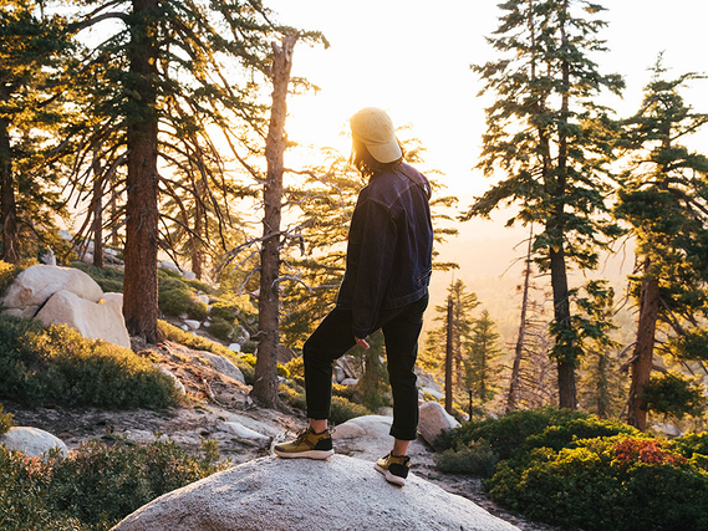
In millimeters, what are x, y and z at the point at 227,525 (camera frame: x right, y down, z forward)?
(-737, 1510, 2845)

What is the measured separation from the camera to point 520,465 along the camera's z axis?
8684 millimetres

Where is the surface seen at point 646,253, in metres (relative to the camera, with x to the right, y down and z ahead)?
(10.32, -0.44, 17.28)

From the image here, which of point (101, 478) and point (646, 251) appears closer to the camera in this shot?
point (101, 478)

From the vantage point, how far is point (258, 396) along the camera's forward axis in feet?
41.2

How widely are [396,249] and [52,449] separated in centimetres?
408

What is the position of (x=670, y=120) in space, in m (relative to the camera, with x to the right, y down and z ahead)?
(11.42, -5.26, 17.69)

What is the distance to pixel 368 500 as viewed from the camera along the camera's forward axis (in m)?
3.17

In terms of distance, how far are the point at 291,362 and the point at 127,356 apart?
1258cm

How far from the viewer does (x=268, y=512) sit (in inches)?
113

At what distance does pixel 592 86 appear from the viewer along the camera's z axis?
16.3 m

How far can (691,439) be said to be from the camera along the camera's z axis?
319 inches

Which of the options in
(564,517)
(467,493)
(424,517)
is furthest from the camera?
(467,493)

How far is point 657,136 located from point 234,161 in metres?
14.7

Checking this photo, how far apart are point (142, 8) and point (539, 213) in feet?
41.5

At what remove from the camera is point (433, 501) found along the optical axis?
3536 millimetres

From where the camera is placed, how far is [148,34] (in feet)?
35.3

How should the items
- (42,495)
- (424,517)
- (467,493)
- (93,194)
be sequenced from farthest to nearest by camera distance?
(93,194)
(467,493)
(42,495)
(424,517)

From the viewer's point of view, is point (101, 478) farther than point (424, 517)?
Yes

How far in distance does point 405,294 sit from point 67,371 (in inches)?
278

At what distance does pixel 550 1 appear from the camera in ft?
55.2

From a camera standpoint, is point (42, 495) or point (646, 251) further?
point (646, 251)

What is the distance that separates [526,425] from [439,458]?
1.97m
